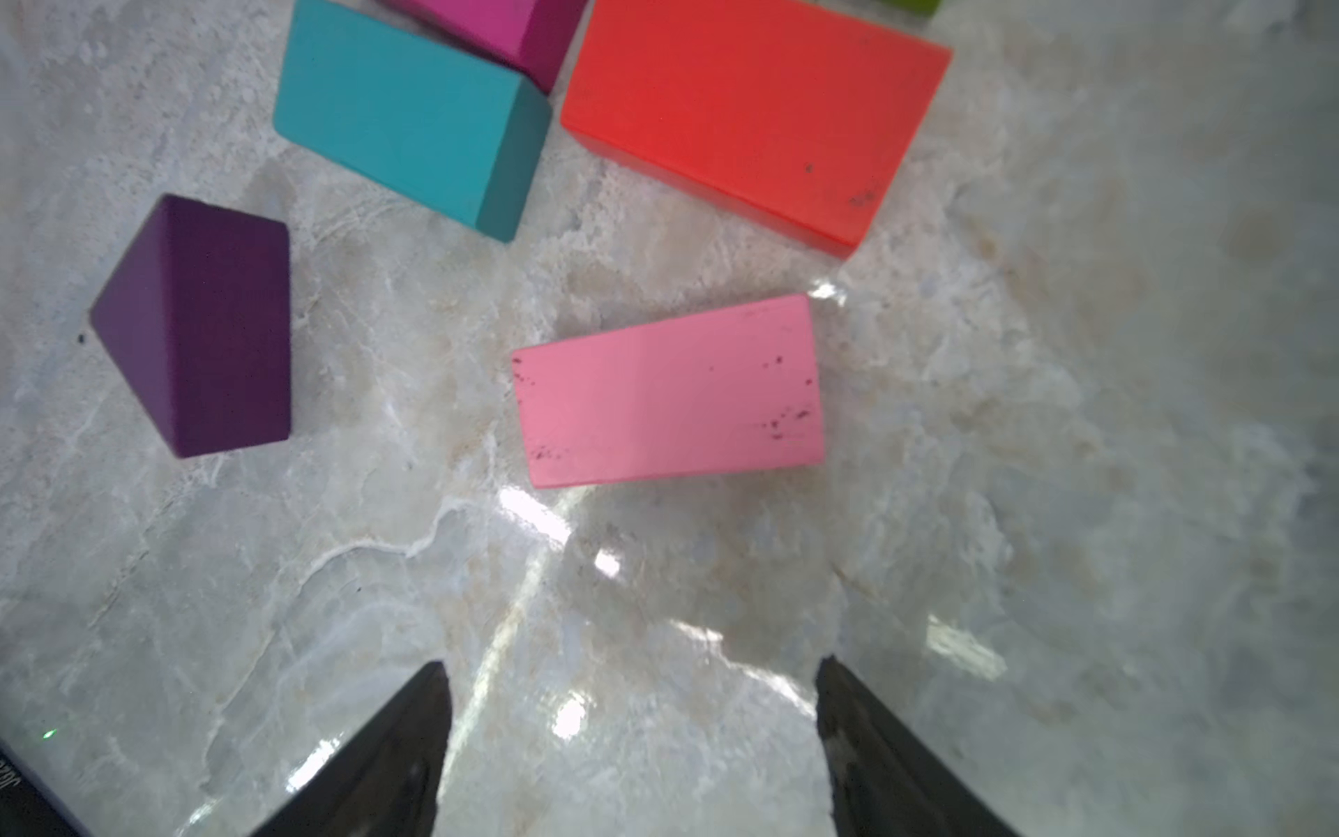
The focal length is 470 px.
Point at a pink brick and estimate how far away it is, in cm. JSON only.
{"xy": [671, 393], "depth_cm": 9.2}
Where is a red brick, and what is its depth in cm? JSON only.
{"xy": [753, 115], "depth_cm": 8.1}
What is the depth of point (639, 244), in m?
0.104
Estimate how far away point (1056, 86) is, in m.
0.081
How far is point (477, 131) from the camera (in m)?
0.096
